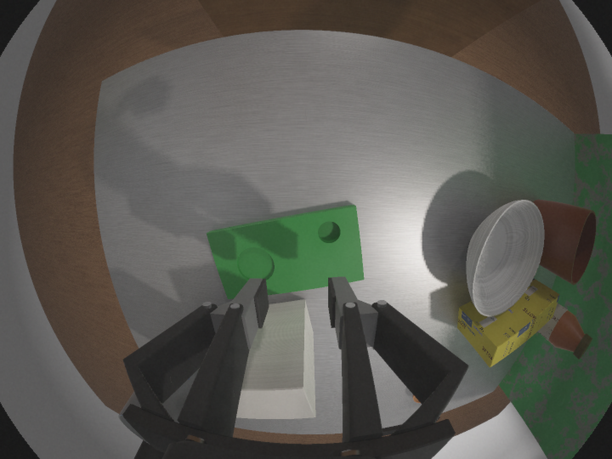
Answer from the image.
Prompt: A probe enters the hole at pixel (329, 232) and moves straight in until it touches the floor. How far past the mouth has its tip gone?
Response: 7 mm

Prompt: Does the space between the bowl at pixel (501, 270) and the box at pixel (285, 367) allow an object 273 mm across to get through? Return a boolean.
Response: false

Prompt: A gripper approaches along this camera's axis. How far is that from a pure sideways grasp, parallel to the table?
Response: 75 deg

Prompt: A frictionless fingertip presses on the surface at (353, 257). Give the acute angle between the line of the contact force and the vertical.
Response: 0 deg

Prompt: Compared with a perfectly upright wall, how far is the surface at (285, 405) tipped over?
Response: 90 deg

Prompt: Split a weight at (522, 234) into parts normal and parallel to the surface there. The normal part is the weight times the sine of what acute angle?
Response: 35 deg

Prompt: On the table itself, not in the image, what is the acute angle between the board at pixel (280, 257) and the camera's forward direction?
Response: 78 deg

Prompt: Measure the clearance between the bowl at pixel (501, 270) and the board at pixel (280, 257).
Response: 95 mm

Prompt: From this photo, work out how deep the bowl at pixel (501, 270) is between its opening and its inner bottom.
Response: 42 mm

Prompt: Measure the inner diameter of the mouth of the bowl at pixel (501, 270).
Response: 114 mm

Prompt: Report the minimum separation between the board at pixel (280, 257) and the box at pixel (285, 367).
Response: 14 mm

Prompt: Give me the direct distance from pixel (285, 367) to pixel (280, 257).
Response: 87 mm

